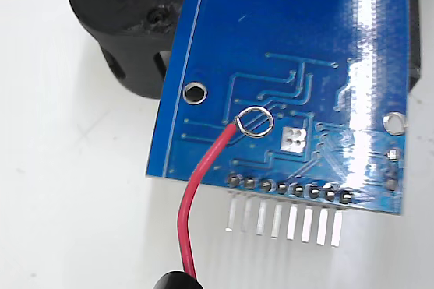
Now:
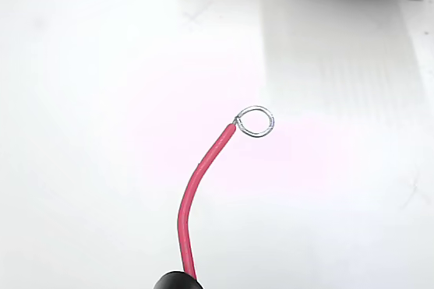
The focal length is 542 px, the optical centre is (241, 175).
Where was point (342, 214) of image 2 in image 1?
out of view
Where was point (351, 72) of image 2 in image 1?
[237, 239]
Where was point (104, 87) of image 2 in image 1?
out of view
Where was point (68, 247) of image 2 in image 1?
out of view
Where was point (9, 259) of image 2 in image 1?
out of view
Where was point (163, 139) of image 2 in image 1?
out of view
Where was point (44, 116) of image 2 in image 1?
out of view
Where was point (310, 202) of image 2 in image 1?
out of view
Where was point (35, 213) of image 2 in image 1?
out of view
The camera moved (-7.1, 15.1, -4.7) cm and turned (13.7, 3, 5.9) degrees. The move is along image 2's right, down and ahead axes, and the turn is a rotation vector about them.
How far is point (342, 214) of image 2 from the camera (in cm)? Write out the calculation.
In image 1: out of view, so can't triangulate
Depth by eye ≈ 25.9 cm
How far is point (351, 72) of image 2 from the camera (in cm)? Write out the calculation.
In image 1: (237, 239)
Lens distortion: too large to triangulate
Depth by eye ≈ 29.4 cm
